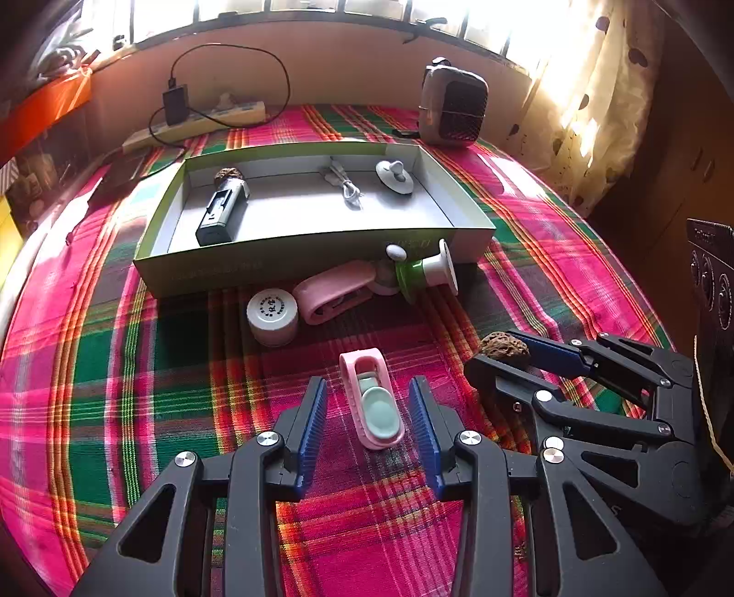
1. Of the spot at x=494, y=505 and the spot at x=138, y=382, which has the smaller depth?
The spot at x=494, y=505.
2. Please tell me whether the spot at x=208, y=476 or the spot at x=417, y=539 is farther from the camera.
The spot at x=417, y=539.
3. What is the true 3D distance from the spot at x=494, y=505 to the spot at x=427, y=506?
About 7.5cm.
